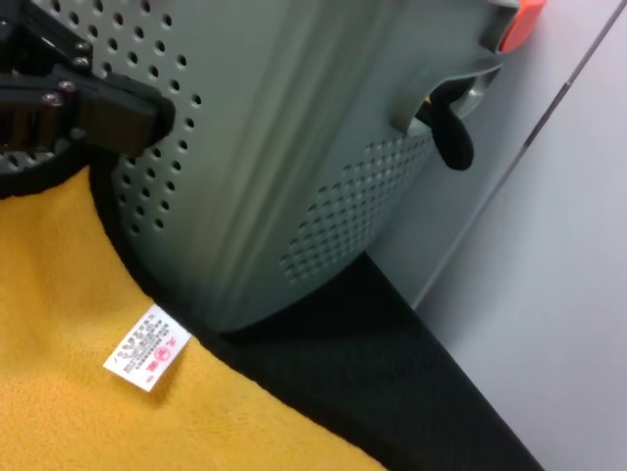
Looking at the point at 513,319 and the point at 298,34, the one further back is the point at 513,319.
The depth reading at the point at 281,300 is 0.329 metres.
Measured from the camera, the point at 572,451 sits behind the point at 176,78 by 0.159 metres.
